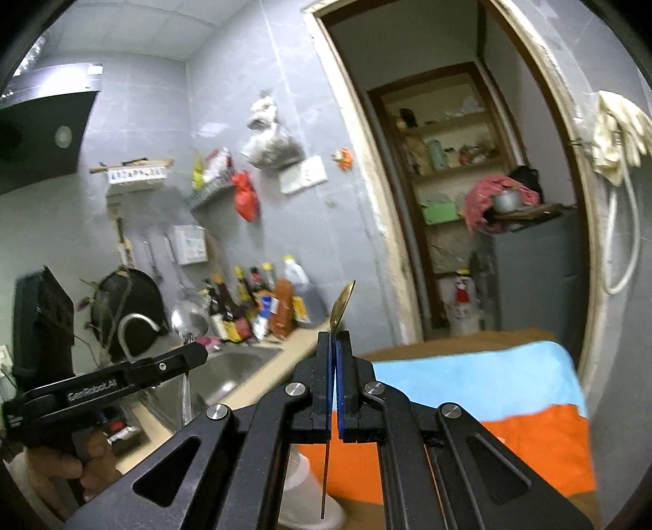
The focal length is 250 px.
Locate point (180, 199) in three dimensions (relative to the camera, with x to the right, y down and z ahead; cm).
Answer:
(-64.6, -33.0, 93.1)

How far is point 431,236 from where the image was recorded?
1.866 metres

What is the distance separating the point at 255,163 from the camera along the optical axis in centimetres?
76.0

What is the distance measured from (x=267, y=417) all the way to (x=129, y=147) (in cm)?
118.1

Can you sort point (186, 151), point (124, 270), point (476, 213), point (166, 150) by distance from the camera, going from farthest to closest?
point (476, 213)
point (186, 151)
point (166, 150)
point (124, 270)

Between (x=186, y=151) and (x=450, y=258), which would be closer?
(x=186, y=151)

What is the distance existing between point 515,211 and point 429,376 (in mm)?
1100

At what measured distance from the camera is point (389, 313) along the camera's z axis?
2.622 feet

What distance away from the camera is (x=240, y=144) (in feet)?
2.873

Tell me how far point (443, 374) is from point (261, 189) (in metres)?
0.841

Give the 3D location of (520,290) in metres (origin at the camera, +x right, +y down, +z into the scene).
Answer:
(0.841, 0.069, 0.857)

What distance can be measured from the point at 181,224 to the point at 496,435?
119.2cm

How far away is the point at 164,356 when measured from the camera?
139mm

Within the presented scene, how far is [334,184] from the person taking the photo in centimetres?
75.6

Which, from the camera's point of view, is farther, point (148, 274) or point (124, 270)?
point (148, 274)

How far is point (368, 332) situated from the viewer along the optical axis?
851 mm

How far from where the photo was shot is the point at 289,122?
29.62 inches
